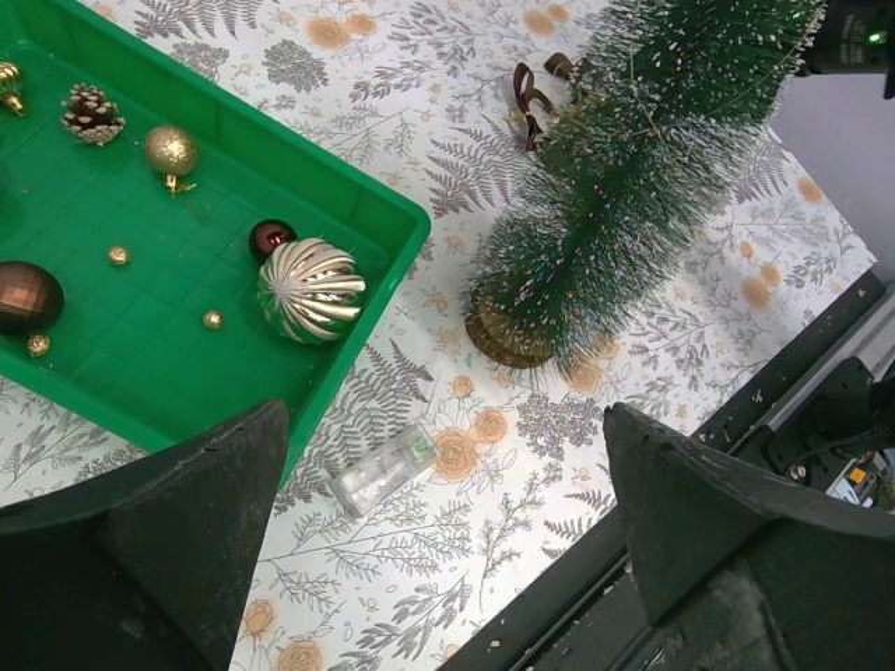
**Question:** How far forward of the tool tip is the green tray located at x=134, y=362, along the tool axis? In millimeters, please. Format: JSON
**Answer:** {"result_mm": 149}

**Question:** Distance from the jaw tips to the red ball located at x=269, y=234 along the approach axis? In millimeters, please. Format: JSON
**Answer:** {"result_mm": 241}

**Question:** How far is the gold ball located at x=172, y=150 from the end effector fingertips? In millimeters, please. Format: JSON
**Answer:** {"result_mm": 366}

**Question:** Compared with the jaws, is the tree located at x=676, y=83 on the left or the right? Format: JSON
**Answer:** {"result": "right"}

